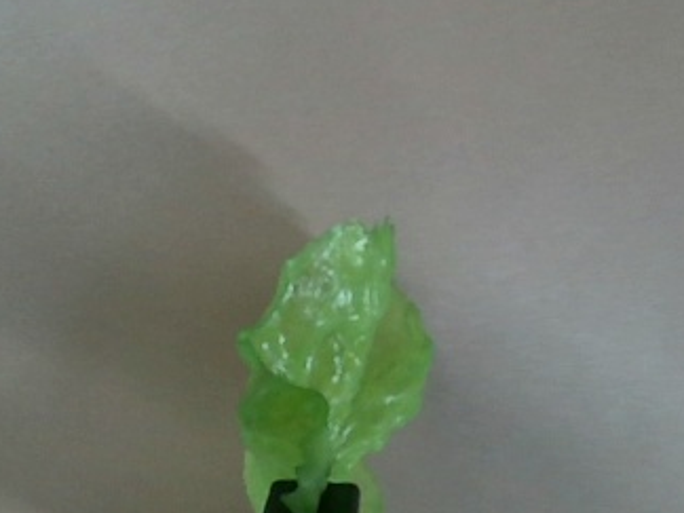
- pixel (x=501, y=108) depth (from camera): 9.9 inches
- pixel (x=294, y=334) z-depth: 6.7 inches
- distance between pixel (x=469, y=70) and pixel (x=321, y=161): 2.1 inches
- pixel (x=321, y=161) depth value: 9.6 inches
